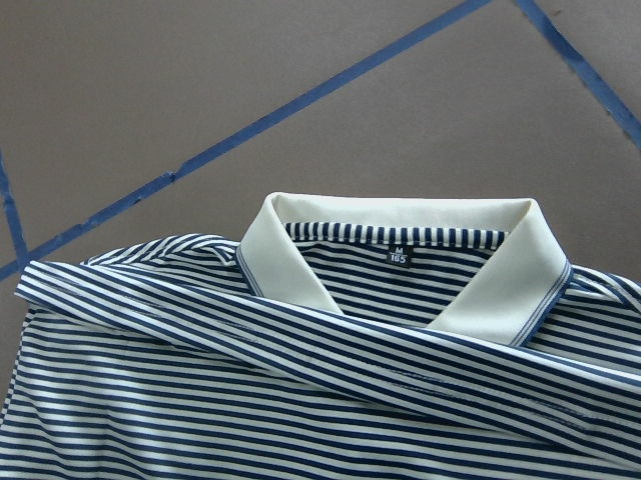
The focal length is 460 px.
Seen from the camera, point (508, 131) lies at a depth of 28.9 centimeters.
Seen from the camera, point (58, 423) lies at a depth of 28.3 centimeters.
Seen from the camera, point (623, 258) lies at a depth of 25.4 centimeters.
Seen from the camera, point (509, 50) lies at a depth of 30.4 centimeters.
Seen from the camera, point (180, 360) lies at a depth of 28.6 centimeters.
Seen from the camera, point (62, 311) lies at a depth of 29.4 centimeters.
